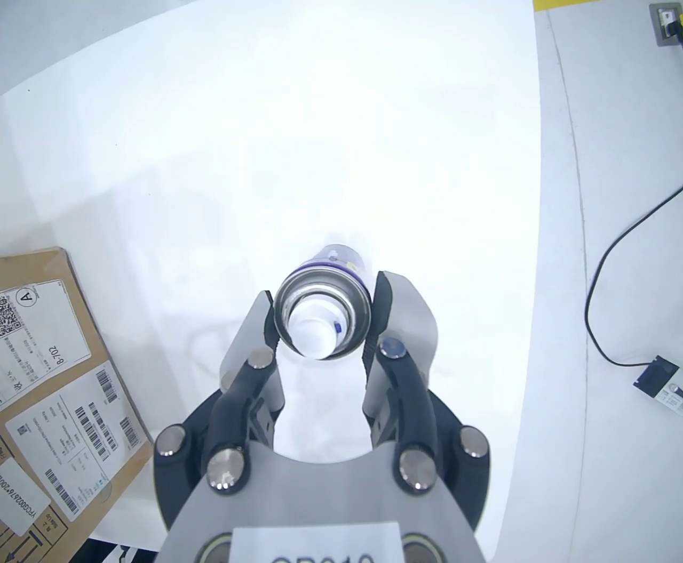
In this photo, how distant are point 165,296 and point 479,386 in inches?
11.14

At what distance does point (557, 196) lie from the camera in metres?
0.653

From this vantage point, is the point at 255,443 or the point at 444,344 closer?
the point at 255,443

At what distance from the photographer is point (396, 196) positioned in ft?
0.597

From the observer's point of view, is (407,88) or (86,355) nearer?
(407,88)

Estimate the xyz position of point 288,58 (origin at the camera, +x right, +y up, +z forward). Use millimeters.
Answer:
(-28, 148, 163)

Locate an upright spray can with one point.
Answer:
(344,259)

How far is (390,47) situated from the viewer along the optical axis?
0.155m

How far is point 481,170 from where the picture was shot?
0.561 feet

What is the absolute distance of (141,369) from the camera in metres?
0.249

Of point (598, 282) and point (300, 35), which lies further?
point (598, 282)

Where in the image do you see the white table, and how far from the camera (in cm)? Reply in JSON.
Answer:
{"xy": [341, 133], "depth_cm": 17.4}

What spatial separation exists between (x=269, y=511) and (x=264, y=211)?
0.177 metres

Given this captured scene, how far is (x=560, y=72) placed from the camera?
0.581m

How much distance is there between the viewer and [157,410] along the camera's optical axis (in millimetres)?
263

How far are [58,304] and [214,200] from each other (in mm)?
167

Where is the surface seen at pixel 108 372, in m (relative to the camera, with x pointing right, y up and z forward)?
(-0.213, -0.087, 0.242)

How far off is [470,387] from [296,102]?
26.2 centimetres

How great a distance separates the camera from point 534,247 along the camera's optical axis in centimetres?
18.1
